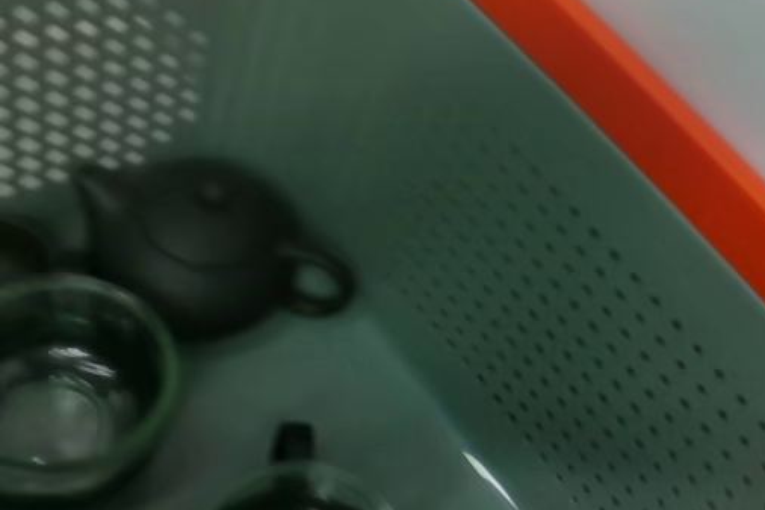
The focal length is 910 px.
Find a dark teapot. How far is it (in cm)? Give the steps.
Location: (197, 236)
Edge pixels: (208, 159), (221, 334)
Size in the image = sqrt((221 - 208)^2 + (334 - 159)^2) = 175 px
Physical size: about 7.1 cm
Distance from the camera = focal length * physical size / size in the image = 910 * 7.1 / 175 = 36.9 cm
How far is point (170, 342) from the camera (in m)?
0.34
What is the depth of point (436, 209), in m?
0.35
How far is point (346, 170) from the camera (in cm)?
38.3
